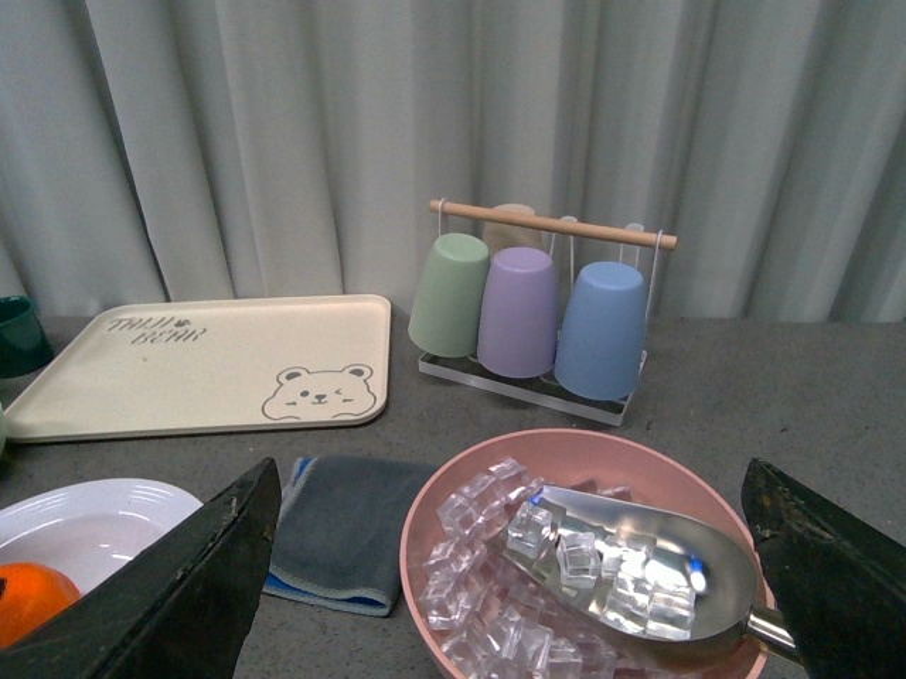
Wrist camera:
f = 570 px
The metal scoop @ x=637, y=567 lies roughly 25.4 cm from the fingertips.
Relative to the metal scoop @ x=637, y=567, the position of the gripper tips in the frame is higher.
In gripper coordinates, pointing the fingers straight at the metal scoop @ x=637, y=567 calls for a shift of 9.4 cm right and 19.4 cm down.
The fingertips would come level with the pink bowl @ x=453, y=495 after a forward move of 19.5 cm.
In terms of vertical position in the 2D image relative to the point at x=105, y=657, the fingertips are further up.
